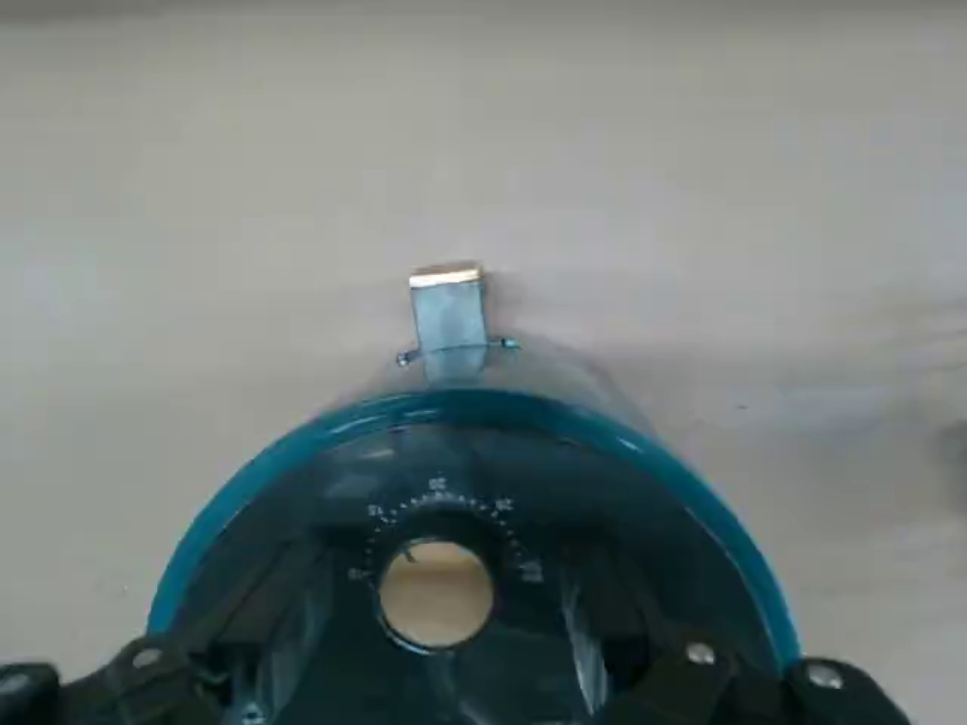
- The round tan knob less wide than 1.4 cm?
- Nope.
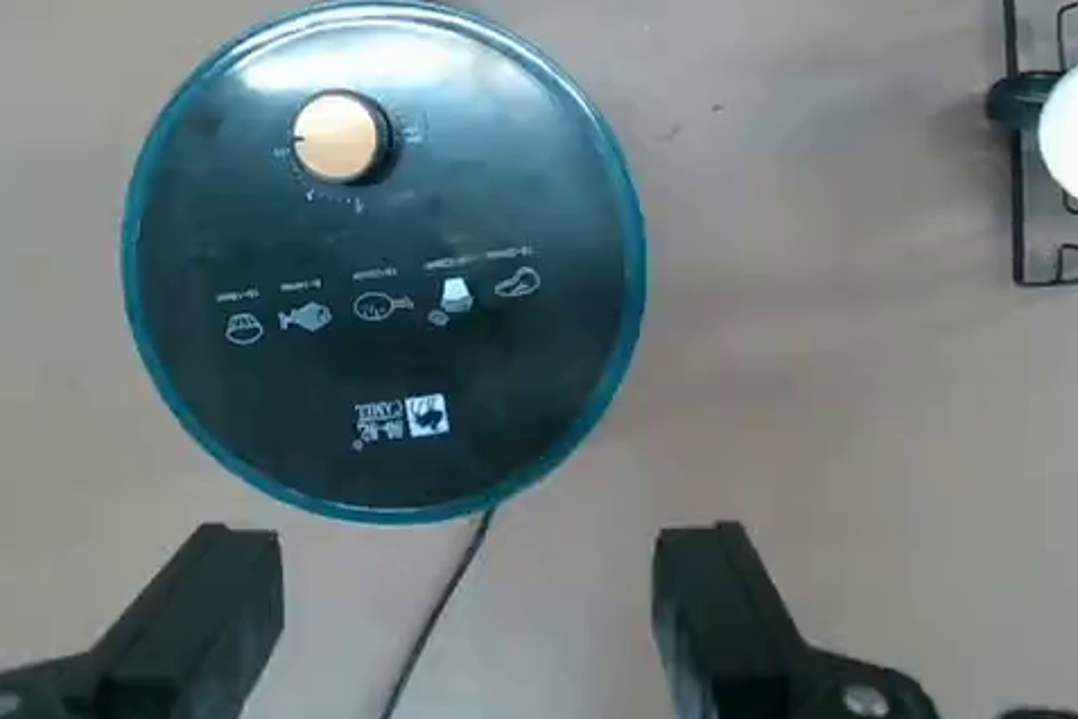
- The black top panel less wide than 10 cm?
- Nope.
